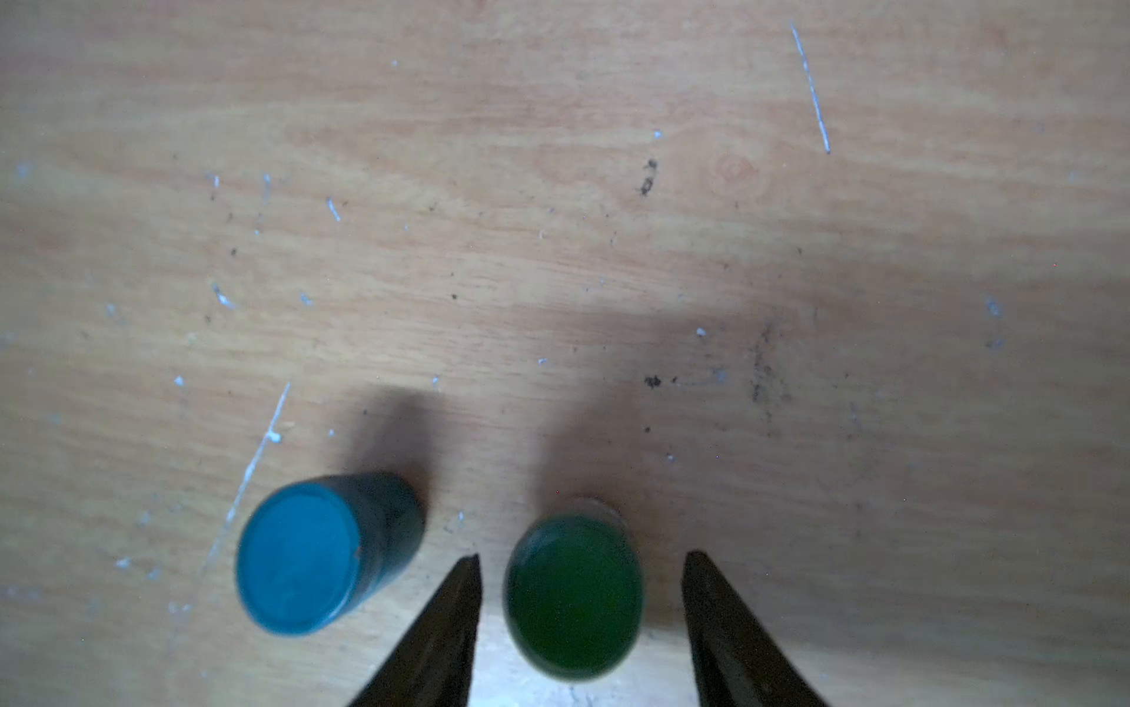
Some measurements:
- What gripper opening do I need for the lid seen at (300, 543)?
- approximately 2.9 cm
